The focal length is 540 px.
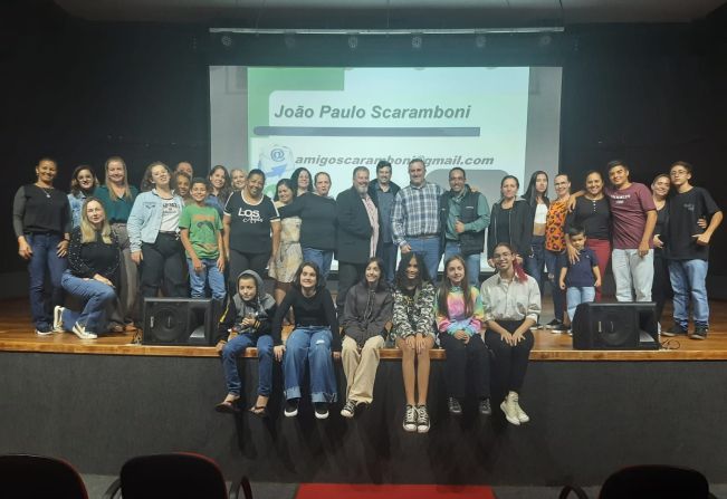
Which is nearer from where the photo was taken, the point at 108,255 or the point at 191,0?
the point at 108,255

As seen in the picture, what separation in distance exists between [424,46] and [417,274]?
364cm

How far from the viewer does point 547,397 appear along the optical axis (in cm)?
333

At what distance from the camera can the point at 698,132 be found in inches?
255

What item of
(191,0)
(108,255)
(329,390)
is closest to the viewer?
(329,390)

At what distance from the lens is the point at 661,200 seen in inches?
170

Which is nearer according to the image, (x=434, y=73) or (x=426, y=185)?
(x=426, y=185)

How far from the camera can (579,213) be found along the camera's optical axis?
418 cm

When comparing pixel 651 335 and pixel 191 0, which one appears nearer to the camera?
pixel 651 335

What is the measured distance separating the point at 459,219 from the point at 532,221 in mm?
593

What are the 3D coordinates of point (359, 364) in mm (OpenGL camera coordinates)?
(-27, -684, -3201)

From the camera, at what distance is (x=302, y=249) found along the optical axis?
452 centimetres

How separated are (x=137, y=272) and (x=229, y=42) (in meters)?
2.81

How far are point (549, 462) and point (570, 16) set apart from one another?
5165 millimetres

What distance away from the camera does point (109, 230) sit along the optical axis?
4.06m

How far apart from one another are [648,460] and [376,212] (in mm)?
2657

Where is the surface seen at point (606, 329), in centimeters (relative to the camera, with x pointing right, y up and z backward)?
(155, -51, -343)

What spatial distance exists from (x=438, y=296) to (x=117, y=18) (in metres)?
5.45

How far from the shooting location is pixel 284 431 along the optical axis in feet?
11.0

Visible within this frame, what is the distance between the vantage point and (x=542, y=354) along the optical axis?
3305 millimetres

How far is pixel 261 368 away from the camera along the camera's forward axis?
3.21 meters

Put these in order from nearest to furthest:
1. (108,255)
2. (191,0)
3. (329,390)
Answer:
(329,390)
(108,255)
(191,0)

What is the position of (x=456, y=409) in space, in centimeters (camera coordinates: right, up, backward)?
(55, -95, -320)
